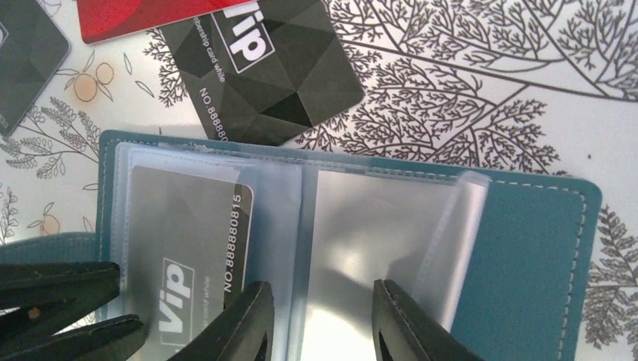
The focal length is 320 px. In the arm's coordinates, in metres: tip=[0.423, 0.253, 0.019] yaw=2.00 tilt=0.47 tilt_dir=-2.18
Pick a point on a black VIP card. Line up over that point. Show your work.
Black VIP card: pixel (271, 80)
Going straight down, the gripper lands at: (330, 292)
Error right in the image ≈ -0.019 m
Error up in the image ≈ 0.067 m
Image right, in the arm's axes = (cos(yaw), sin(yaw)) = (cos(2.00), sin(2.00)) = (-0.416, 0.909)
Image up, in the arm's axes = (-sin(yaw), cos(yaw)) = (-0.909, -0.416)
Move = error right · image right + error up · image up = -0.019 · (-0.416, 0.909) + 0.067 · (-0.909, -0.416) = (-0.053, -0.045) m
Goal = tip + move = (0.423, 0.253) + (-0.053, -0.045) = (0.370, 0.208) m
Distance to move = √((-0.053)² + (-0.045)²) = 0.070 m
Already lined up (within 0.02 m)? 0.070 ≥ 0.02, so no
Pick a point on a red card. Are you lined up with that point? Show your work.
Red card: pixel (111, 18)
Going straight down, the gripper lands at: (330, 292)
Error right in the image ≈ -0.082 m
Error up in the image ≈ 0.095 m
Image right, in the arm's axes = (cos(yaw), sin(yaw)) = (cos(2.00), sin(2.00)) = (-0.416, 0.909)
Image up, in the arm's axes = (-sin(yaw), cos(yaw)) = (-0.909, -0.416)
Move = error right · image right + error up · image up = -0.082 · (-0.416, 0.909) + 0.095 · (-0.909, -0.416) = (-0.052, -0.114) m
Goal = tip + move = (0.423, 0.253) + (-0.052, -0.114) = (0.371, 0.139) m
Distance to move = √((-0.052)² + (-0.114)²) = 0.125 m
Lined up (within 0.02 m)? 0.125 ≥ 0.02, so no
